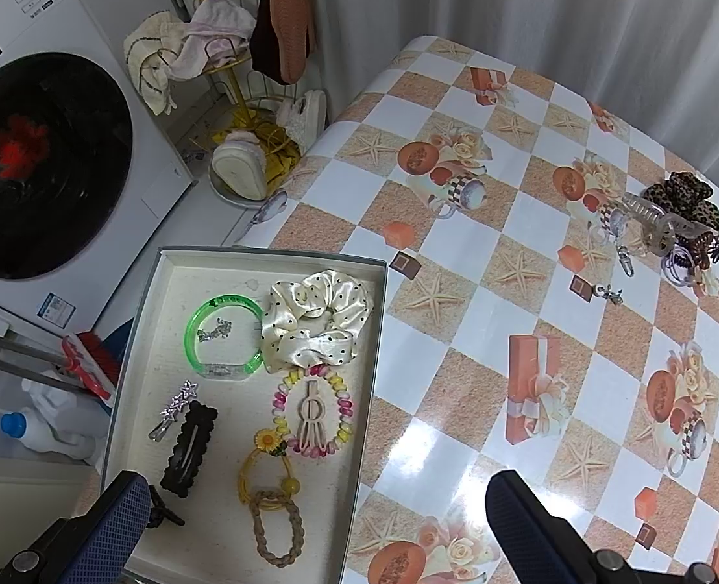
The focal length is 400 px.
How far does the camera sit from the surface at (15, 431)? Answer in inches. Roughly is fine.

About 24 in.

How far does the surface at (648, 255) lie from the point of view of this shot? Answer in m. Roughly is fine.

About 0.37 m.

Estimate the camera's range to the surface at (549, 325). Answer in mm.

About 336 mm.

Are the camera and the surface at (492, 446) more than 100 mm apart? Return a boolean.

True

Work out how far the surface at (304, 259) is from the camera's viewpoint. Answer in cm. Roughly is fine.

About 34 cm.

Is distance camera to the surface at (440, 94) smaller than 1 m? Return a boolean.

True

